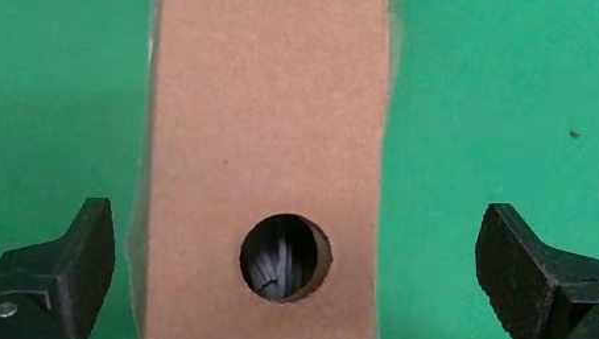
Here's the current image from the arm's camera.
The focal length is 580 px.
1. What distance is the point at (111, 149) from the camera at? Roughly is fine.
37 cm
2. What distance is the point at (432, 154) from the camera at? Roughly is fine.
40 cm
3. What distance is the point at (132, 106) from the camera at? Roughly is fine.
37 cm
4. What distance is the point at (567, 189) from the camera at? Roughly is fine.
40 cm
